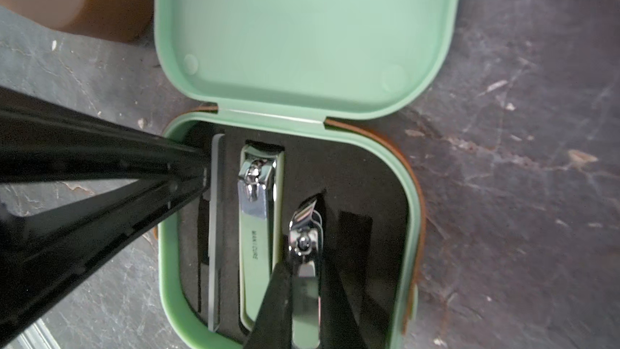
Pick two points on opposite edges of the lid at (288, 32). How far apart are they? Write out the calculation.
Physical size ≈ 11.3 cm
Edge pixels: (154, 32), (453, 32)
Size in the image = 453 − 154 = 299 px
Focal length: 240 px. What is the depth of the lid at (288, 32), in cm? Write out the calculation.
Depth = focal length × physical size ÷ size in the image = 240 × 11.3 ÷ 299 = 9.1 cm
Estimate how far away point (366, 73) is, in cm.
8.6
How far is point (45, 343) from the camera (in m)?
0.204
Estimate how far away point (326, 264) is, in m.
0.089
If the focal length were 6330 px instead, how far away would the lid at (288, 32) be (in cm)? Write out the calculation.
Depth = focal length × physical size ÷ size in the image = 6330 × 11.3 ÷ 299 = 239.2 cm
